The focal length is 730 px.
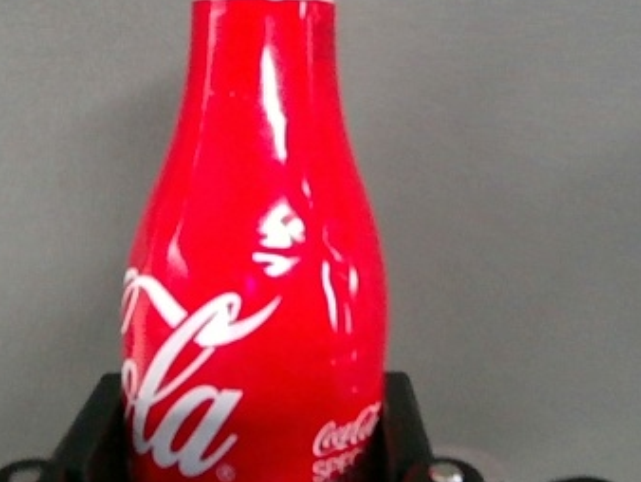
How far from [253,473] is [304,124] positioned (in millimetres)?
59

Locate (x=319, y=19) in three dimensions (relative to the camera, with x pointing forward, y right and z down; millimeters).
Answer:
(126, 0, -39)

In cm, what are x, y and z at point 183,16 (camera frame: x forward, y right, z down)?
(24.0, -4.7, -7.6)

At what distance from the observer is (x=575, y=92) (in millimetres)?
265

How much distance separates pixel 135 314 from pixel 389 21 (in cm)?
16.0

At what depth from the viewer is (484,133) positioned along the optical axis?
0.861ft

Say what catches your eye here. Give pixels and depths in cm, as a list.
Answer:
- coke bottle (258, 274): 12.0 cm

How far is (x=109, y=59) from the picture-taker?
0.782 ft

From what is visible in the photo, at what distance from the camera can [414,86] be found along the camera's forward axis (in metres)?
0.255

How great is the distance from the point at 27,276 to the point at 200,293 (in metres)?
0.148

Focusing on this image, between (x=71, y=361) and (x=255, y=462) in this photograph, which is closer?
(x=255, y=462)

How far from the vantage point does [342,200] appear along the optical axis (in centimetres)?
12.9

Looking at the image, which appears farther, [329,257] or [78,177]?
[78,177]

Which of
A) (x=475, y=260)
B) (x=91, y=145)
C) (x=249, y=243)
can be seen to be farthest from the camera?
(x=475, y=260)

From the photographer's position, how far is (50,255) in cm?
24.7

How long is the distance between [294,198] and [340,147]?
15 millimetres

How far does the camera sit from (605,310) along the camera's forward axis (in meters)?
0.282

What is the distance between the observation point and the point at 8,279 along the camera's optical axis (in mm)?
246
